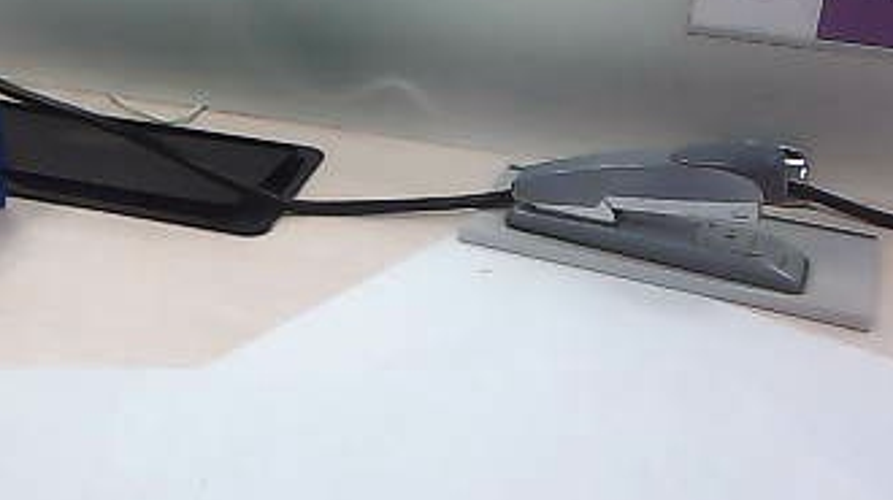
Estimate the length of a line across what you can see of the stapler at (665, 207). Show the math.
Real span ≈ 5.2 cm
Edge pixels: (653, 260), (680, 149)
Apparent span = √((680 − 653)² + (260 − 149)²) = 114 px
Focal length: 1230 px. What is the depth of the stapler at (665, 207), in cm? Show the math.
Distance = focal length × real span / apparent span = 1230 × 5.2 / 114 = 56.1 cm
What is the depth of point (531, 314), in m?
0.534
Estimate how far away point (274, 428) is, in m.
0.455
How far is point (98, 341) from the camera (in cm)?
50.8
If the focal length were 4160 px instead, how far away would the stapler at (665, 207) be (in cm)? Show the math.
Distance = focal length × real span / apparent span = 4160 × 5.2 / 114 = 189.8 cm
